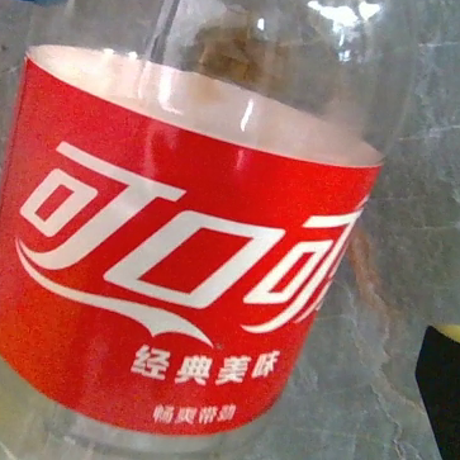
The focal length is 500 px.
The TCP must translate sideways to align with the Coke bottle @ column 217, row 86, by 0.6 cm to the right.
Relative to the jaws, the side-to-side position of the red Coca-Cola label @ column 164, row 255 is 0.1 cm to the left.
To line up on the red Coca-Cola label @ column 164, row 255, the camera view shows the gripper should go up.
